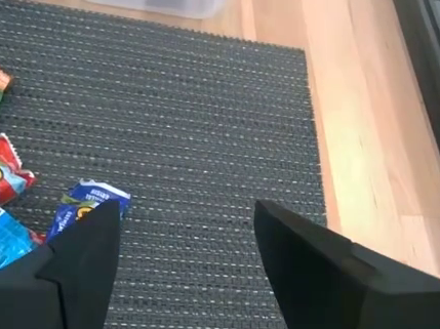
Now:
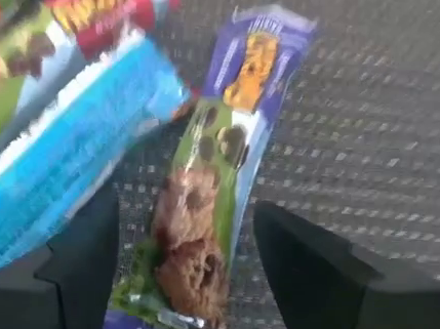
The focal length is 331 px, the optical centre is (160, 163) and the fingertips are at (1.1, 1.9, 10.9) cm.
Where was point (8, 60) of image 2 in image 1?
out of view
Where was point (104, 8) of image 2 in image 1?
out of view
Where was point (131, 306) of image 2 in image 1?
out of view
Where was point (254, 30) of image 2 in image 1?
[90, 196]
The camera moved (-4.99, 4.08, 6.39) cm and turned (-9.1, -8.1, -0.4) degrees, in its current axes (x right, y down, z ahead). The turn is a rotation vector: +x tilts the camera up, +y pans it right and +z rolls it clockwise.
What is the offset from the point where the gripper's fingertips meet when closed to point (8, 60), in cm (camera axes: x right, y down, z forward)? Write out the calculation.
In image 1: out of view, so can't triangulate
Estimated depth ≈ 10.4 cm
Right of the camera = (x - centre x) × depth / focal length = (8 - 160) × 10.4 / 331 = -4.8 cm
Down from the camera = (y - centre y) × depth / focal length = (60 - 163) × 10.4 / 331 = -3.2 cm
From the fingertips = (right, down, depth) - fingertips = (-4.8, -3.2, 10.4) - (1.1, 1.9, 10.9) = (-5.9, -5.1, -0.5) cm
Between the fingers? no
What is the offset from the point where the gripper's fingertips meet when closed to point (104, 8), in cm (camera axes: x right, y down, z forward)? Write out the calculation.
In image 1: out of view, so can't triangulate
Estimated depth ≈ 11.1 cm
Right of the camera = (x - centre x) × depth / focal length = (104 - 160) × 11.1 / 331 = -1.9 cm
Down from the camera = (y - centre y) × depth / focal length = (8 - 163) × 11.1 / 331 = -5.2 cm
From the fingertips = (right, down, depth) - fingertips = (-1.9, -5.2, 11.1) - (1.1, 1.9, 10.9) = (-3.0, -7.1, 0.2) cm
Between the fingers? no
